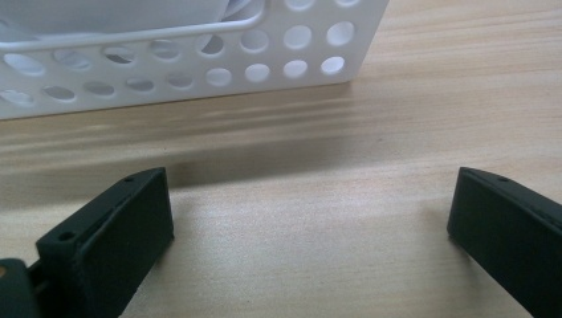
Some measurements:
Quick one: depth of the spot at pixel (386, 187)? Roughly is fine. Approximately 4 in.
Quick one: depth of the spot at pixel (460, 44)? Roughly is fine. Approximately 5 in.
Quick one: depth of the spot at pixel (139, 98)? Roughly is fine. Approximately 4 in.
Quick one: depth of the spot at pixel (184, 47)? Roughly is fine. Approximately 4 in.
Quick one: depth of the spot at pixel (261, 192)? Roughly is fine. Approximately 4 in.
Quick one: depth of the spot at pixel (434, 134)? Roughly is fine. Approximately 5 in.
